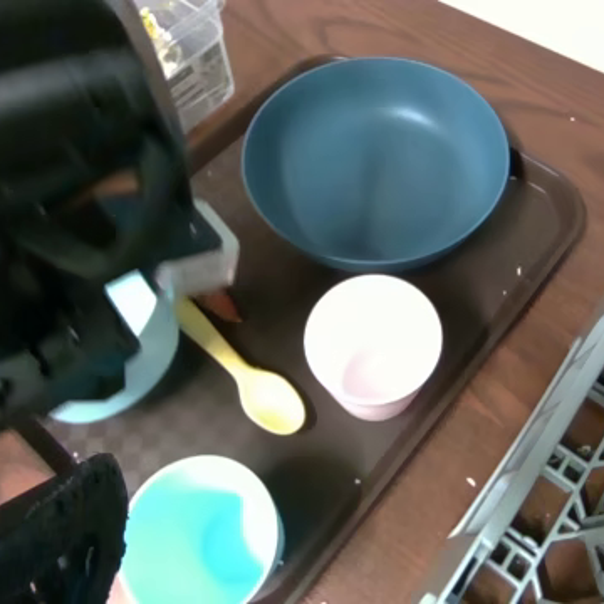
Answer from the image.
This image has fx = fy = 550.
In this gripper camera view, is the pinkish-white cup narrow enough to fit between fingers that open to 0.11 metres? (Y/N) Y
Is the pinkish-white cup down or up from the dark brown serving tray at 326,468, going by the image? Up
